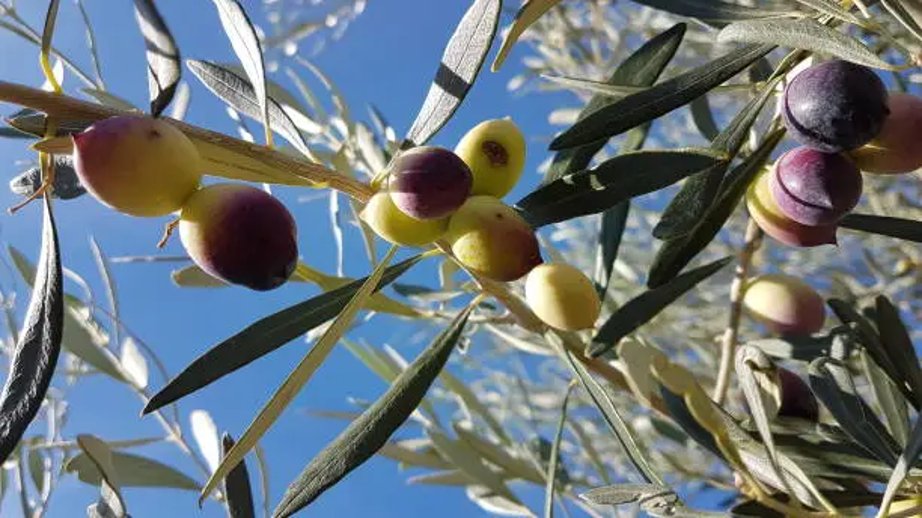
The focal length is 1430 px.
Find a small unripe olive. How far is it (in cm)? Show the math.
Location: (137, 164)
Endpoints: (74, 149), (199, 179)
Size in pixels = √((199 − 74)² + (179 − 149)²) = 129 px
True size ≈ 2.1 cm
Depth = focal length × true size / size in pixels = 1430 × 2.1 / 129 = 23.3 cm
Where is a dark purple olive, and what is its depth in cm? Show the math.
Location: (240, 235)
Endpoints: (186, 204), (294, 267)
Size in pixels = √((294 − 186)² + (267 − 204)²) = 125 px
True size ≈ 2.1 cm
Depth = focal length × true size / size in pixels = 1430 × 2.1 / 125 = 24.0 cm
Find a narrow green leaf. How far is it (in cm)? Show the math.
Location: (267, 336)
Endpoints: (143, 411), (424, 255)
Size in pixels = √((424 − 143)² + (411 − 255)²) = 321 px
True size ≈ 5.8 cm
Depth = focal length × true size / size in pixels = 1430 × 5.8 / 321 = 25.8 cm
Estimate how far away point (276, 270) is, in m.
0.244
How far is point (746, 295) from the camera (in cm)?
34.1
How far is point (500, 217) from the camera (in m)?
0.253
